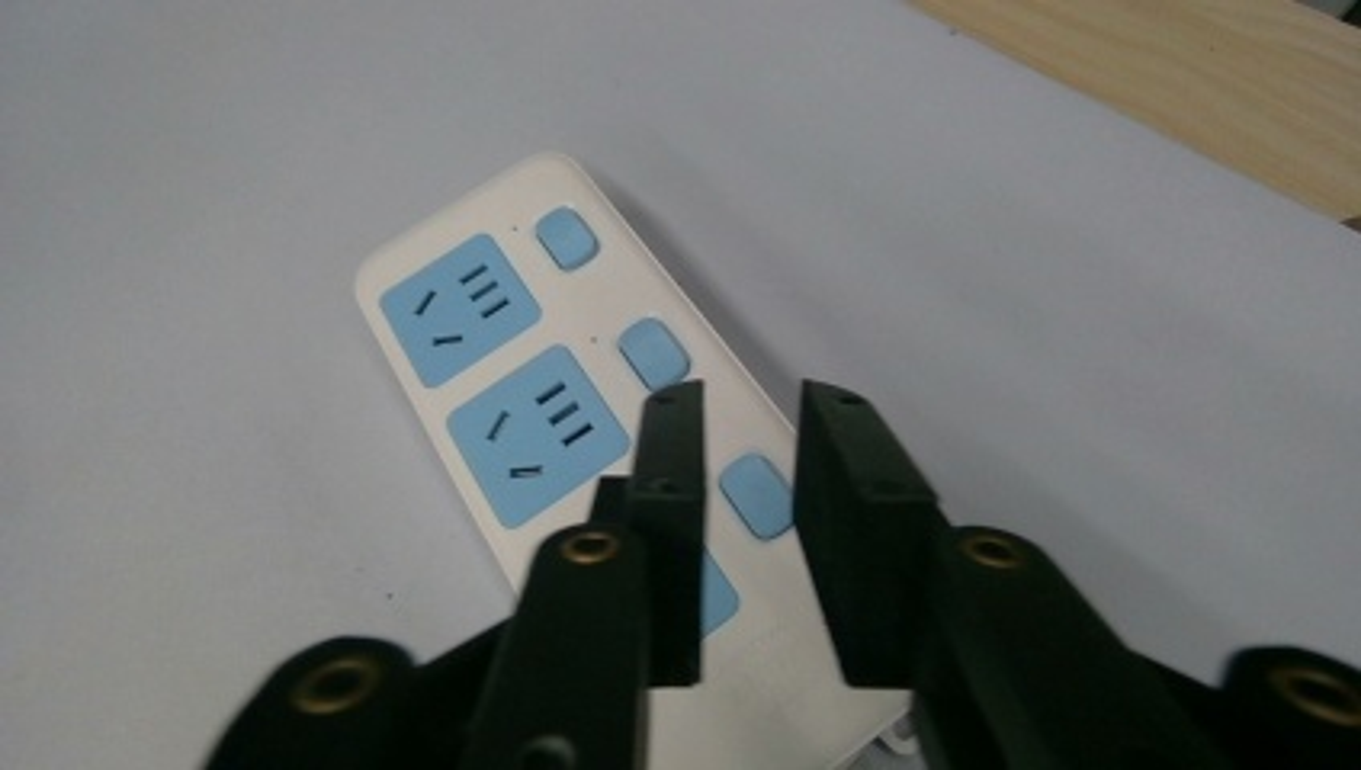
**Question:** Could you tell me the width of the small blue button seen at (752,486) in m?
**Answer:** 0.012

**Question:** Need the small blue button seen at (752,486)'s length. In m, please.
**Answer:** 0.017

**Question:** Hey, which is nearer the camera, the white power strip seen at (537,322) or the small blue button seen at (752,486)?
**Answer:** small blue button

